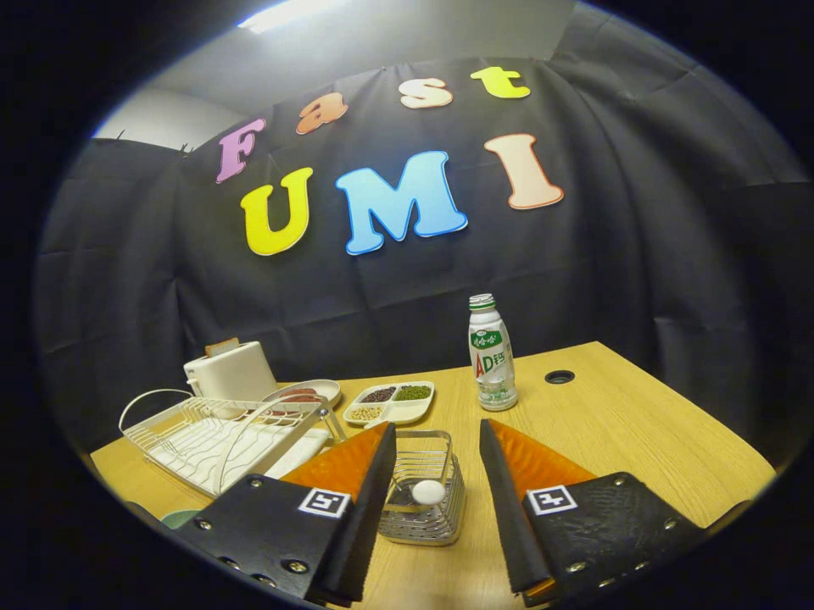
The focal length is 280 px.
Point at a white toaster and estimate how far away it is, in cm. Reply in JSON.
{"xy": [231, 370], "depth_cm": 47.6}
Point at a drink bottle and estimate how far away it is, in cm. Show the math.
Location: (492, 354)
Edge pixels: (471, 355), (512, 349)
Apparent size = √((512 − 471)² + (355 − 349)²) = 41 px
Physical size ≈ 5.9 cm
Depth = focal length × physical size ÷ apparent size = 280 × 5.9 ÷ 41 = 40.3 cm
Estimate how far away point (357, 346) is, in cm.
75.2
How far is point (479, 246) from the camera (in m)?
0.692
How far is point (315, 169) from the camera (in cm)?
68.5
